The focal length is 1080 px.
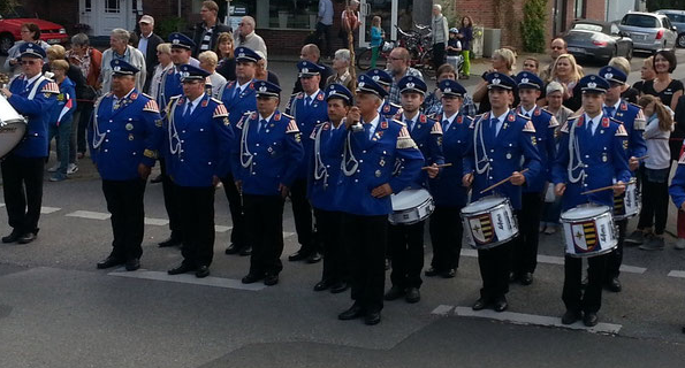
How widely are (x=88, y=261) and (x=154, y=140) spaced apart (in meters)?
1.40

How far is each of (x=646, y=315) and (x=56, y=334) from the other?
450 centimetres

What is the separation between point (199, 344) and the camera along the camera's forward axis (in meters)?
7.70

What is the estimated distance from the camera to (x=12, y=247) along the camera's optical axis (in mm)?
10657

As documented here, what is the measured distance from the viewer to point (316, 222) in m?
9.87

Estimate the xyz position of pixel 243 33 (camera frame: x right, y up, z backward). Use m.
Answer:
(-1.28, 1.95, -13.90)

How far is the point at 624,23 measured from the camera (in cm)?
3985

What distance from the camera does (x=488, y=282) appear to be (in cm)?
859

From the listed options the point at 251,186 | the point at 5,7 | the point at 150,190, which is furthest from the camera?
the point at 5,7

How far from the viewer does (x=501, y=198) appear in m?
8.43

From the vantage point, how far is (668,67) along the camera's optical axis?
1079 centimetres

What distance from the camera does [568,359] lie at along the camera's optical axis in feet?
24.4

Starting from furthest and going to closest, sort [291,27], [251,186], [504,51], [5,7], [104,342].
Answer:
[291,27]
[5,7]
[504,51]
[251,186]
[104,342]

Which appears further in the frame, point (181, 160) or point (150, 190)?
point (150, 190)

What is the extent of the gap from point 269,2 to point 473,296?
82.2 ft

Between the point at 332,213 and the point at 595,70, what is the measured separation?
81.4 ft

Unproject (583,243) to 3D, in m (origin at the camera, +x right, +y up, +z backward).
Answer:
(1.76, -0.43, -7.91)

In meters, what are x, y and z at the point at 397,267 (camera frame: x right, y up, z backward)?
(0.46, -0.70, -9.05)

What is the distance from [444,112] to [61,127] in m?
6.65

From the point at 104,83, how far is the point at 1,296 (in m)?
5.80

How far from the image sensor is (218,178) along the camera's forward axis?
9.57m

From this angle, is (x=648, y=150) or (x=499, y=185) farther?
(x=648, y=150)

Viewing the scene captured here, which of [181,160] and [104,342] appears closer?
[104,342]
